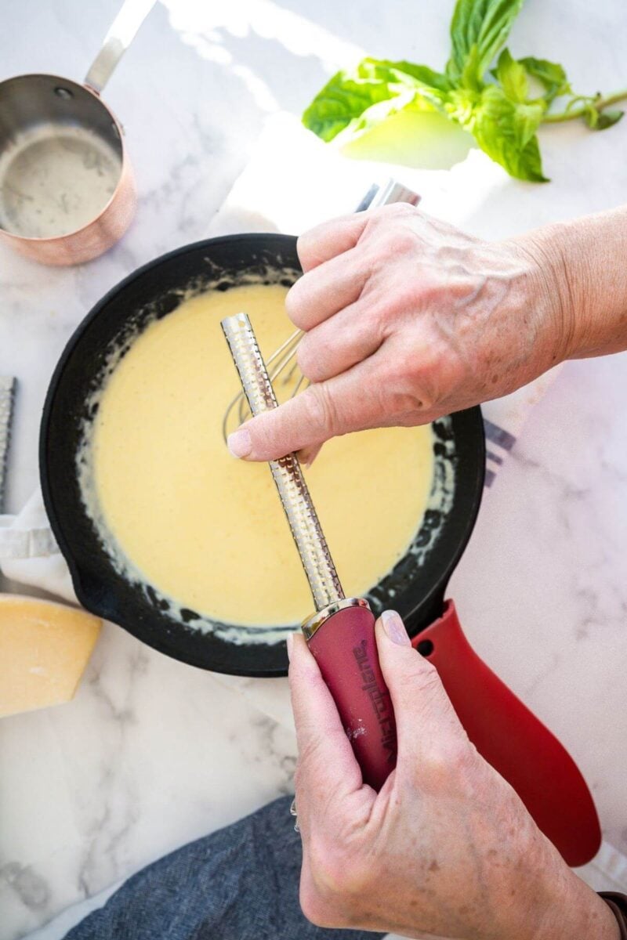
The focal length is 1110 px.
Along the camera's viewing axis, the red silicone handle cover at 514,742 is 24.1 in out.
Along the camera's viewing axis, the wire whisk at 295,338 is 23.3 in out.
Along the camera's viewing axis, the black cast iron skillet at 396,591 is 24.5 in out.
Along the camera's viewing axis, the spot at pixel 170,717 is 26.5 in out.
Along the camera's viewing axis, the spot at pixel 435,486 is 24.6 in out.
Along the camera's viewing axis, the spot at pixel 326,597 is 20.7 in out.
